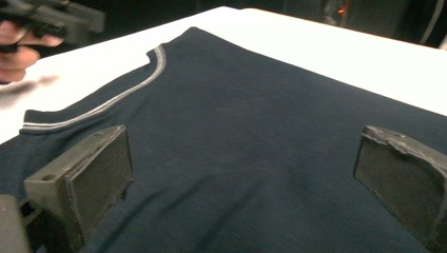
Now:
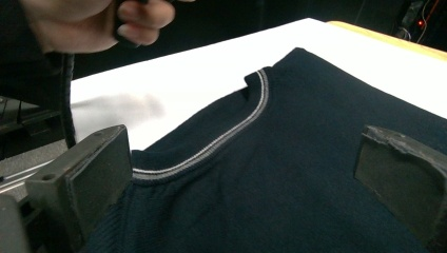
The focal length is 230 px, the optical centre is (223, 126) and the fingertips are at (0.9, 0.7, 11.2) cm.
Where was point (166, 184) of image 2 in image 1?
[58, 132]
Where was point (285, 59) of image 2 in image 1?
[180, 36]
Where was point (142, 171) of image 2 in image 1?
[35, 124]
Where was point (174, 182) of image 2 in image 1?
[66, 131]
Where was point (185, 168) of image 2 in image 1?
[77, 120]
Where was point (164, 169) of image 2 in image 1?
[58, 122]
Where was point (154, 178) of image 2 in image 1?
[47, 129]
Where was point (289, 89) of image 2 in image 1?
[185, 60]
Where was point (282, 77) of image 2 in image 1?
[178, 51]
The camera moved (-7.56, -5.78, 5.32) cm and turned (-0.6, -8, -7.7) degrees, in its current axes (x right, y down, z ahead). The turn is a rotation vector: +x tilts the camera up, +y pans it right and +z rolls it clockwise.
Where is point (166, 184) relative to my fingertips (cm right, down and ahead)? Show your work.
Same point in image 1: (58, 132)
Lens distortion: small
Without the rotation = (58, 132) rotated by (0.6, 8, 7.7) degrees = (103, 111)
Parallax in y = 111 − 184 = -73 px
Pixels from centre = 111 − 126 = -15 px
Depth = (focal length × move down − pixels from centre × move ahead) ÷ parallax = (230 × (-5.78) − (-15) × 5.32) ÷ (-73) = (-1329.4 − (-79.8)) ÷ (-73) = -1249.6 ÷ (-73) = 17.1 cm
Right of the camera = (x − centre x) × depth ÷ focal length = (166 − 223) × 17.1 ÷ 230 = -4.2 cm
Down from the camera = (y − centre y) × depth ÷ focal length = (184 − 126) × 17.1 ÷ 230 = 4.3 cm
From the fingertips = (right, down, depth) − fingertips = (-4.2, 4.3, 17.1) − (0.9, 0.7, 11.2) = (-5.1, 3.6, 5.9) cm
Would the fingertips close on that exact spot? no
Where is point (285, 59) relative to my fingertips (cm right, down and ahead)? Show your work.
Same point in image 1: (180, 36)
Lens distortion: small
Without the rotation = (180, 36) rotated by (0.6, 8, 7.7) degrees = (225, 32)
Parallax in x = 225 − 285 = -60 px
Pixels from centre = 225 − 223 = 2 px
Depth = (focal length × move right − pixels from centre × move ahead) ÷ parallax = (230 × (-7.56) − 2 × 5.32) ÷ (-60) = (-1738.8 − 10.64) ÷ (-60) = -1749.44 ÷ (-60) = 29.2 cm
Right of the camera = (x − centre x) × depth ÷ focal length = (285 − 223) × 29.2 ÷ 230 = 7.9 cm
Down from the camera = (y − centre y) × depth ÷ focal length = (59 − 126) × 29.2 ÷ 230 = -8.5 cm
From the fingertips = (right, down, depth) − fingertips = (7.9, -8.5, 29.2) − (0.9, 0.7, 11.2) = (7.0, -9.2, 18.0) cm
Would the fingertips close on that exact spot? no
